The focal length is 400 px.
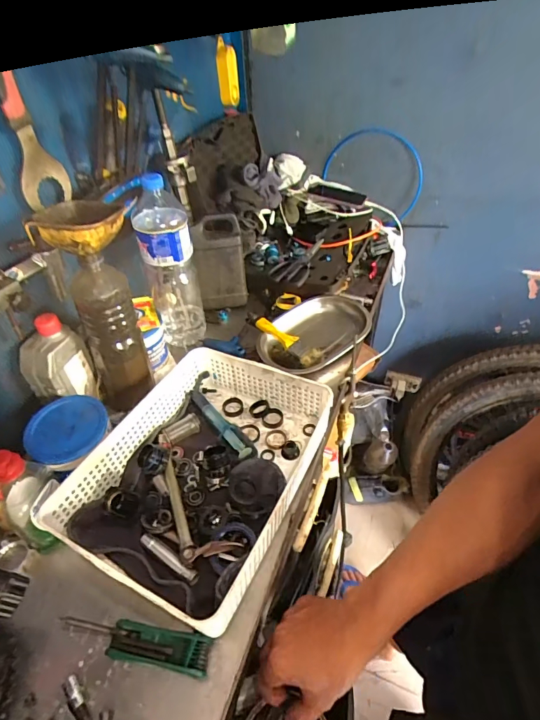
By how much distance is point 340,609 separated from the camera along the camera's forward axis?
1.350 feet

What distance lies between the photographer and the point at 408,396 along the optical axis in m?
1.422

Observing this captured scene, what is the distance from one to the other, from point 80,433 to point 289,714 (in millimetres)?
396

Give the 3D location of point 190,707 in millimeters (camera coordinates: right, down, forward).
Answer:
(-78, 340, 392)

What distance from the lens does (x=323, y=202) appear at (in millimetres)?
1006

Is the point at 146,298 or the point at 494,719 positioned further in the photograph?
the point at 146,298

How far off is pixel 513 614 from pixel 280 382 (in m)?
0.373

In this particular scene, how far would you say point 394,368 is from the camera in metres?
1.368

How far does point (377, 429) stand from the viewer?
52.05 inches

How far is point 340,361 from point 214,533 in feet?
1.208

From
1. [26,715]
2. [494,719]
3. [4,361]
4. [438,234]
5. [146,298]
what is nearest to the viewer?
[494,719]

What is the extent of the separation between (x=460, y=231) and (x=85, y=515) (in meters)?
1.056

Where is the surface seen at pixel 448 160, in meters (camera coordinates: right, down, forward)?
(0.418, -0.467, 0.937)

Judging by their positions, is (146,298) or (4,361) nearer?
(4,361)

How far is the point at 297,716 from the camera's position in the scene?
15.84 inches

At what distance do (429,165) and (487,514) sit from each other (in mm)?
834

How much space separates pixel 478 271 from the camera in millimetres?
1109

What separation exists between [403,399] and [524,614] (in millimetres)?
1132

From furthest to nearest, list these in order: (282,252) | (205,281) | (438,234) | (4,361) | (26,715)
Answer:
(438,234) > (282,252) > (205,281) > (4,361) > (26,715)

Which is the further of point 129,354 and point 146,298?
point 146,298

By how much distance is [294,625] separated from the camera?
41.6 cm

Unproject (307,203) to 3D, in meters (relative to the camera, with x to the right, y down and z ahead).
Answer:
(0.092, -0.386, 0.989)

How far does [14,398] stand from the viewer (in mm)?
564
